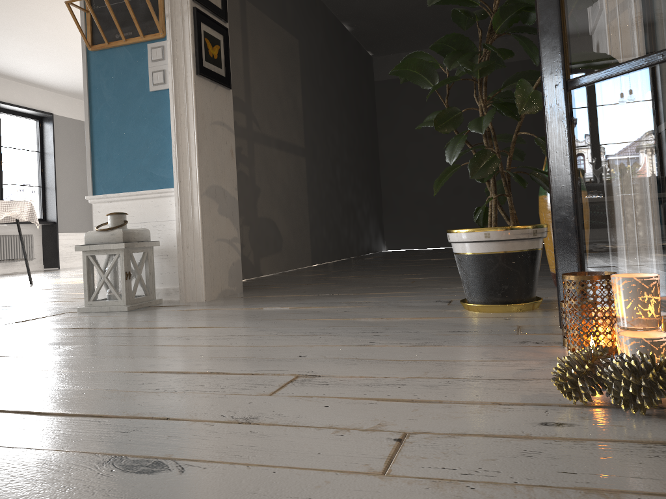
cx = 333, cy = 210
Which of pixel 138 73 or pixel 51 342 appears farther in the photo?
pixel 138 73

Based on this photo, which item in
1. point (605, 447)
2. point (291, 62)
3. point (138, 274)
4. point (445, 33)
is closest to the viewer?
point (605, 447)

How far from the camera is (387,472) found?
730 mm

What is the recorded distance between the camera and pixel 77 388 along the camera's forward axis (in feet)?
4.17

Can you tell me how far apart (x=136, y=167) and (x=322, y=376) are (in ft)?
7.25

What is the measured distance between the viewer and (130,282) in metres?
2.76

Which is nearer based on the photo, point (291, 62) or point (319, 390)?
point (319, 390)

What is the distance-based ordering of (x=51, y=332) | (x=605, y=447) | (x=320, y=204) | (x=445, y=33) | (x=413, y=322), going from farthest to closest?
(x=445, y=33) → (x=320, y=204) → (x=51, y=332) → (x=413, y=322) → (x=605, y=447)

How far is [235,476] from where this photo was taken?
0.74 metres

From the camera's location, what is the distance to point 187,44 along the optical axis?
9.81 feet

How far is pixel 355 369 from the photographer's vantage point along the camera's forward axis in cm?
128

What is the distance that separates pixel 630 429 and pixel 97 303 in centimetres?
250

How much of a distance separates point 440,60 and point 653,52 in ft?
24.9

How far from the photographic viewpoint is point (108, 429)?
972mm

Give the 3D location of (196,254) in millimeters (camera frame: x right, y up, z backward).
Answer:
(-698, -226, -2947)

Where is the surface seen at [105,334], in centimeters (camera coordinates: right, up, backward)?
(-80, -44, -203)

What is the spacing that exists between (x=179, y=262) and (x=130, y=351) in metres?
1.30

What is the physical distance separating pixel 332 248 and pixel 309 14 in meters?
2.54

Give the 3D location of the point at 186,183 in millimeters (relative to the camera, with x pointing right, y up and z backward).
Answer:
(-753, 138, -2967)

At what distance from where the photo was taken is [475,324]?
1.79m

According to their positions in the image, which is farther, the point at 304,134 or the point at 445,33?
the point at 445,33

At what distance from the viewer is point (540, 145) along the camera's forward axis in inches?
75.4

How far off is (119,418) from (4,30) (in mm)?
7366
